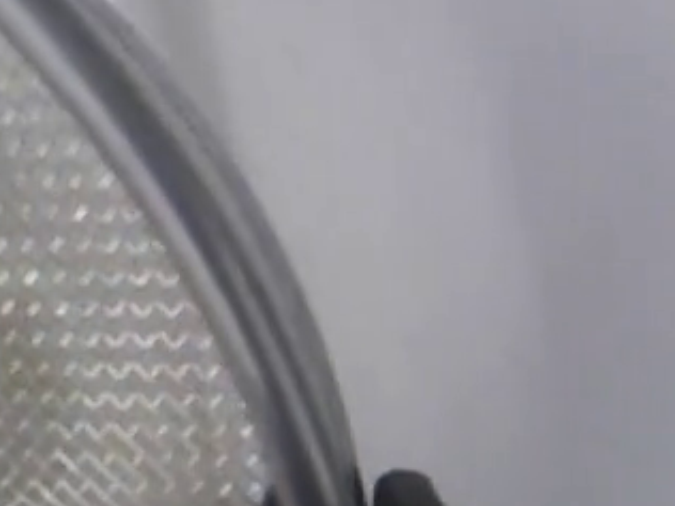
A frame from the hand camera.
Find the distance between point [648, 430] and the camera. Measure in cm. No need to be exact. 18 cm
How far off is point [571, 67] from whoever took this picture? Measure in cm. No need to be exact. 18 cm
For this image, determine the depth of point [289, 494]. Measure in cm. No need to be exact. 10 cm
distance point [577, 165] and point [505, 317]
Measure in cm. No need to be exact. 3 cm
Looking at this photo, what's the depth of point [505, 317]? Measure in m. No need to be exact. 0.18 m
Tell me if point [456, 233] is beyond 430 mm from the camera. nope
